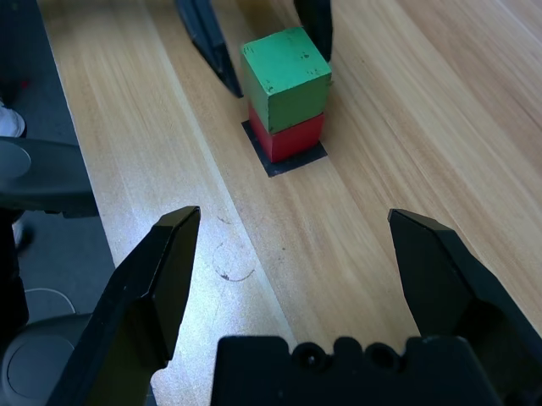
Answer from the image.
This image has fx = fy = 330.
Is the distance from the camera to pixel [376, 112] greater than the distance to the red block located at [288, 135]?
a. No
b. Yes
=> b. Yes
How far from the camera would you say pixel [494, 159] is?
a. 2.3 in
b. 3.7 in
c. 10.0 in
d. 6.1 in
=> c. 10.0 in
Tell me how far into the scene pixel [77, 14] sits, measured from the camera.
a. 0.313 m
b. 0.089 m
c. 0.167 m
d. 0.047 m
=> a. 0.313 m
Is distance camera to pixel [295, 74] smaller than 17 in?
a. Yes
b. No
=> a. Yes
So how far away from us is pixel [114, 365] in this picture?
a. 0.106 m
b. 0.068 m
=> b. 0.068 m
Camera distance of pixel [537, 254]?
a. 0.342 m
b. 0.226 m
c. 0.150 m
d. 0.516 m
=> b. 0.226 m
